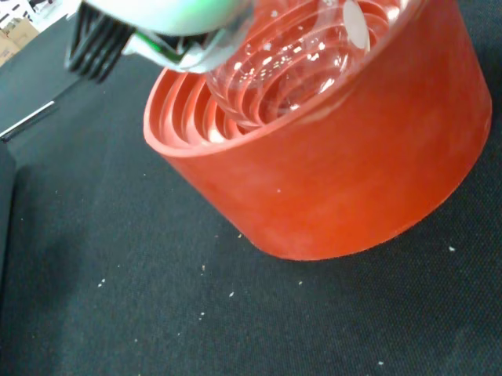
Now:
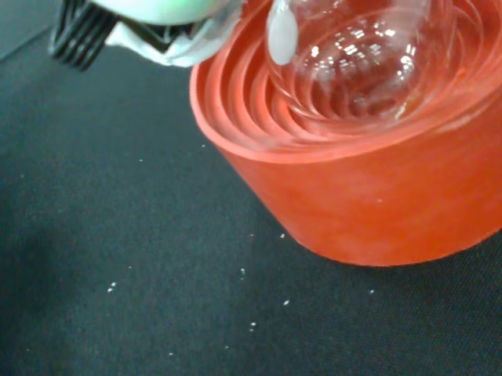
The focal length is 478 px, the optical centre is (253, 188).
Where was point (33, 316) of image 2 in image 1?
[41, 308]
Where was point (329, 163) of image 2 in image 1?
[221, 156]
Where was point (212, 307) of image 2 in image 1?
[175, 299]
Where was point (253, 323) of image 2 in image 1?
[203, 313]
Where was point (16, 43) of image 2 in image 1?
[71, 80]
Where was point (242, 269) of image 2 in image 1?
[203, 266]
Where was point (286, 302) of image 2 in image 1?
[231, 294]
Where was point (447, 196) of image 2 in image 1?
[338, 187]
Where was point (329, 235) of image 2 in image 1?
[258, 229]
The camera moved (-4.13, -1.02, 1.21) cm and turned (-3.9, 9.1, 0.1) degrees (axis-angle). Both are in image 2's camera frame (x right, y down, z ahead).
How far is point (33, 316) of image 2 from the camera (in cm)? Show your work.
In image 1: (41, 308)
Lens distortion: small
With the camera's turn undone = (41, 308) rotated by (3.9, -9.1, -0.1) degrees = (-53, 283)
Parallax in x = -53 - 33 = -86 px
Pixels from centre = -53 - 253 = -306 px
Depth = (focal length * move right - pixels from centre * move ahead) / parallax = (478 * (-4.13) - (-306) * 1.21) / (-86) = (-1974.14 - (-370.26)) / (-86) = -1603.88 / (-86) = 18.6 cm
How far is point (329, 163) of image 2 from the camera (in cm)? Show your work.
In image 1: (221, 156)
Lens distortion: small
With the camera's turn undone = (221, 156) rotated by (3.9, -9.1, -0.1) degrees = (143, 122)
Parallax in x = 143 - 329 = -186 px
Pixels from centre = 143 - 253 = -110 px
Depth = (focal length * move right - pixels from centre * move ahead) / parallax = (478 * (-4.13) - (-110) * 1.21) / (-186) = (-1974.14 - (-133.1)) / (-186) = -1841.04 / (-186) = 9.9 cm
